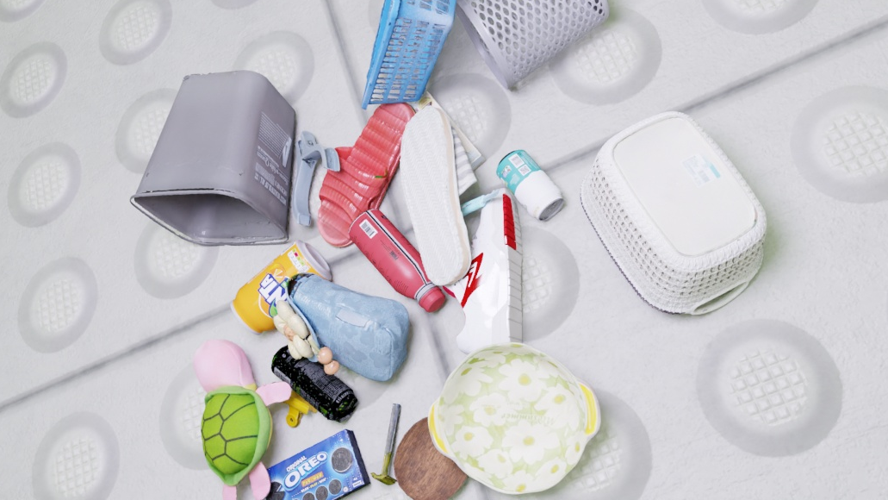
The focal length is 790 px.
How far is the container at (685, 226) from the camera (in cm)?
100.9
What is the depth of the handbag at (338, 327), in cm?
110.3
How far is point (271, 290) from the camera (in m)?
1.144
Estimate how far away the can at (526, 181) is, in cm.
112.7
